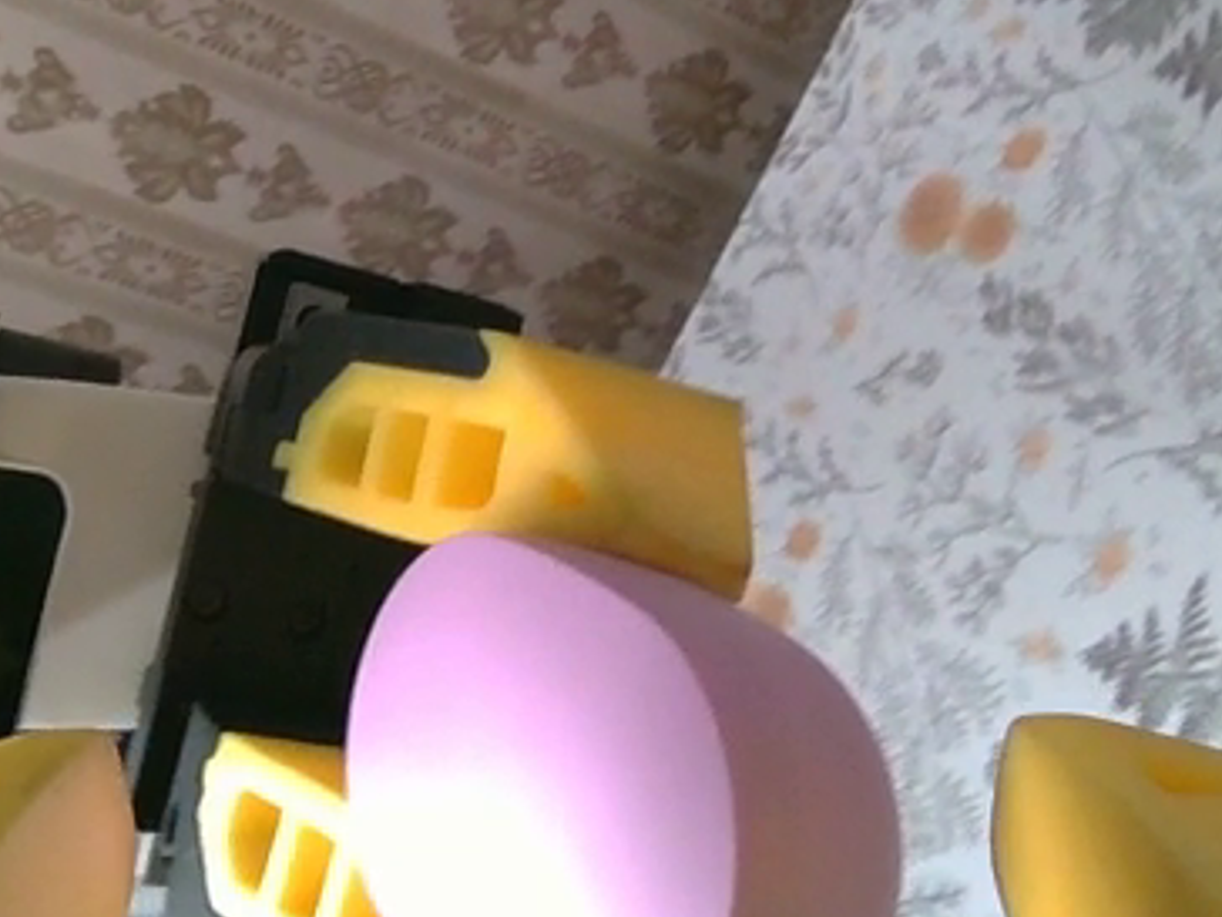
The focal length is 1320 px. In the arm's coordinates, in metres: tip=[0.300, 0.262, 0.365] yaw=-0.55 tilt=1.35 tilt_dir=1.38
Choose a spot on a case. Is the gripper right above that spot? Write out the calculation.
Case: pixel (622, 821)
Going straight down, the gripper lands at: (591, 787)
Gap right in the picture ≈ 0.002 m
Gap up in the picture ≈ -0.003 m
Picture right, in the arm's axes = (cos(yaw), sin(yaw)) = (cos(-0.55), sin(-0.55)) = (0.853, -0.523)
Picture up, in the arm's axes = (-sin(yaw), cos(yaw)) = (0.523, 0.853)
Move = gap right · picture right + gap up · picture up = 0.002 · (0.853, -0.523) + (-0.003) · (0.523, 0.853) = (0.000, -0.004) m
Target = tip + move = (0.300, 0.262) + (0.000, -0.004) = (0.300, 0.258) m
Length of the move = √(0.000² + (-0.004)²) = 0.004 m
Lined up (within 0.02 m)? 0.004 < 0.02, so yes
